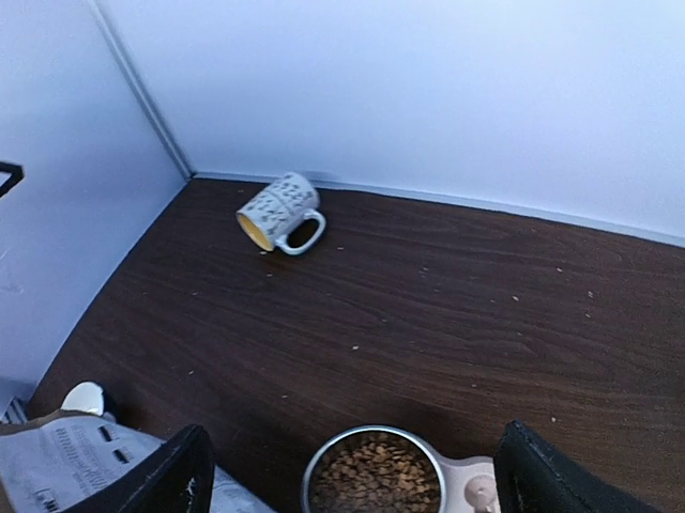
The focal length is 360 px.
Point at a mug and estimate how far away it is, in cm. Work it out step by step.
Position in the image: (289, 202)
Edges: (257, 243), (317, 192)
Size in pixels = sqrt((317 - 257)^2 + (243 - 192)^2) = 79 px
Real size ≈ 13.5 cm
Depth = focal length * real size / size in pixels = 360 * 13.5 / 79 = 61.5 cm
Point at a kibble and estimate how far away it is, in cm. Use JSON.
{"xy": [375, 470], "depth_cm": 30.9}
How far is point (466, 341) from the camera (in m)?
0.435
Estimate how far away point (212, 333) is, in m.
0.530
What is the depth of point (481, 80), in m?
0.443
